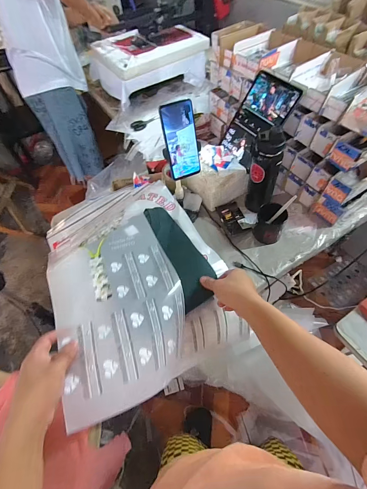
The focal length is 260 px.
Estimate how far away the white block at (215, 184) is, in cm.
83.8
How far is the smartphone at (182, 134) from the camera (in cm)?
58.7
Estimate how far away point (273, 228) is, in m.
0.700
